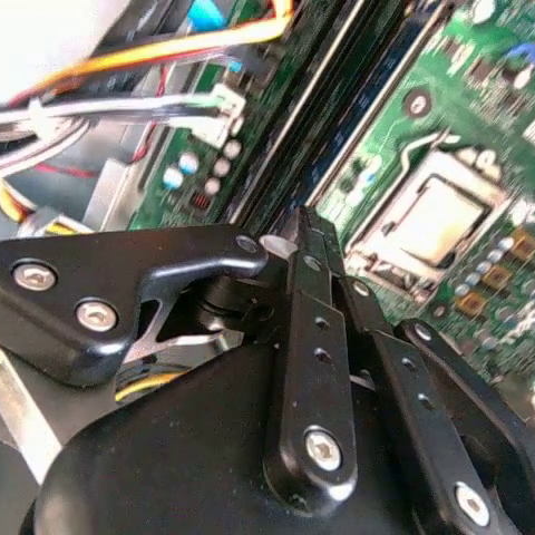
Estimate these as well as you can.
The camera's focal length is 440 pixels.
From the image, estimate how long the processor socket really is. Around 6.7 cm, longest side.
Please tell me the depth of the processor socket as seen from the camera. Somewhere near 19.5 cm.
